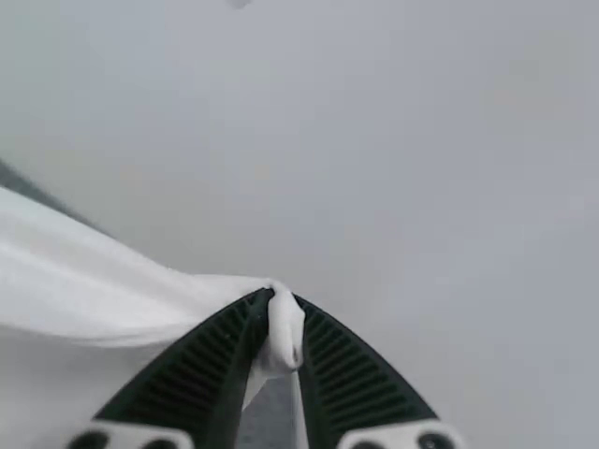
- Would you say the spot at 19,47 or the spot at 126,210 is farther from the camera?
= spot at 126,210
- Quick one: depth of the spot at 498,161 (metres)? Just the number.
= 0.526
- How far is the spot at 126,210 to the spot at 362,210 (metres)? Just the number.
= 0.314
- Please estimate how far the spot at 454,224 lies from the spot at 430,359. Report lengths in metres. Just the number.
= 0.186
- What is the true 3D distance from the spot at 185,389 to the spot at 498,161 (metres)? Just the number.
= 0.522
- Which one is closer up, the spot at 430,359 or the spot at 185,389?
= spot at 185,389
